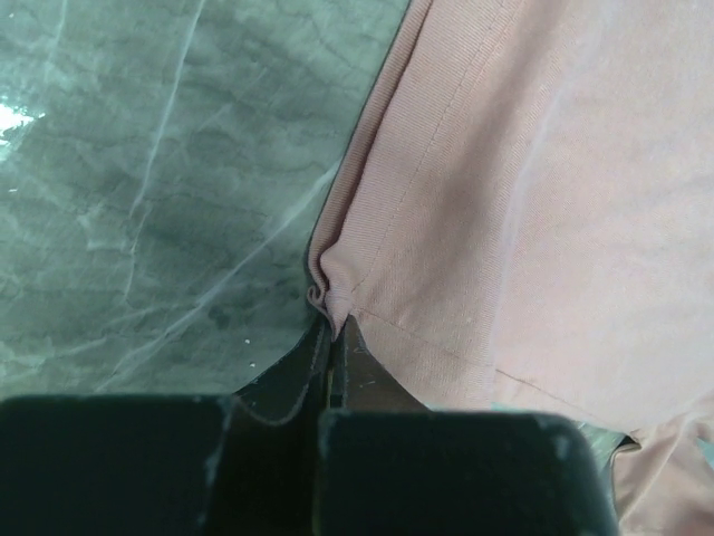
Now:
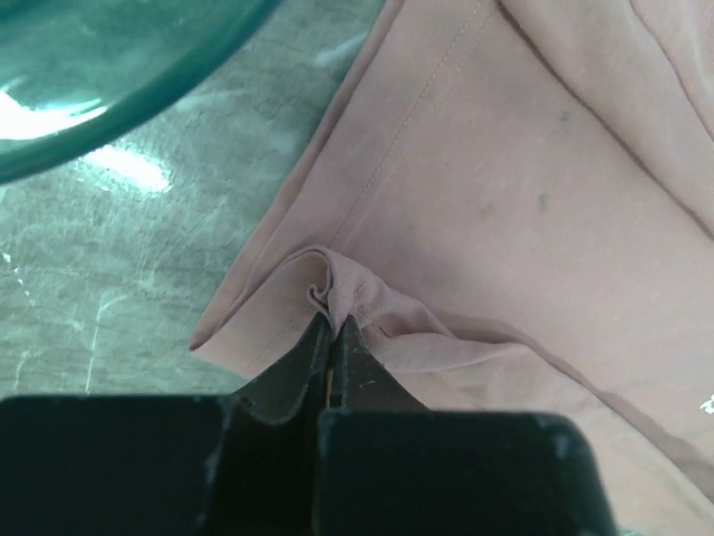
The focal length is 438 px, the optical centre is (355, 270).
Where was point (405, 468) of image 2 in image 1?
on the gripper
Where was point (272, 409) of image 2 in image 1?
on the gripper
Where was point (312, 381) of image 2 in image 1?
on the gripper
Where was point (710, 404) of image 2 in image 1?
out of view
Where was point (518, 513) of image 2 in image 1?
on the gripper
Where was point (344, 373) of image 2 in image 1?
on the gripper
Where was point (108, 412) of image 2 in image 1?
on the gripper
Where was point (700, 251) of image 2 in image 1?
out of view
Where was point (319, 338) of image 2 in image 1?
on the gripper
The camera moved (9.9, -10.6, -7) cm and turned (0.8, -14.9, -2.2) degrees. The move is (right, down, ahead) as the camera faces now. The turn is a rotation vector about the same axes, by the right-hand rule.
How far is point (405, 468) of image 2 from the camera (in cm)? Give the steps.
Match in image 1: it moves with the camera, so can't triangulate
Estimated depth ≈ 3.1 cm
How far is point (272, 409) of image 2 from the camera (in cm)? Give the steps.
Match in image 1: it moves with the camera, so can't triangulate
Estimated depth ≈ 7.1 cm
